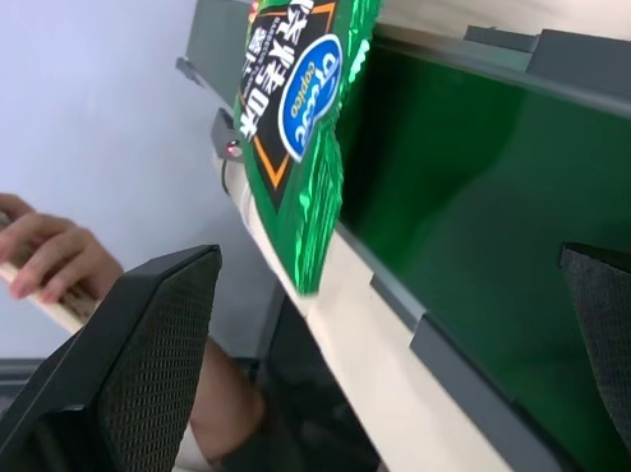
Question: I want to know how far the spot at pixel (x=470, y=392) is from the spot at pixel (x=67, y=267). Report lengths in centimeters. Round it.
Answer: Roughly 34 cm in a straight line.

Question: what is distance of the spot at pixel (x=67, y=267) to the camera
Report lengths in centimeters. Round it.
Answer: The spot at pixel (x=67, y=267) sits about 39 cm away.

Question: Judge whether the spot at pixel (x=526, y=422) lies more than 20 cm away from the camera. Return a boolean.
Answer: false

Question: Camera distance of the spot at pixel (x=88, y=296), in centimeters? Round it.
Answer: The camera is 41 cm from the spot at pixel (x=88, y=296).

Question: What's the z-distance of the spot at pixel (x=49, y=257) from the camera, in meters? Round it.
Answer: 0.38 m or so.

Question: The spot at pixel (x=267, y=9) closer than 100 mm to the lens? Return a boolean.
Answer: false

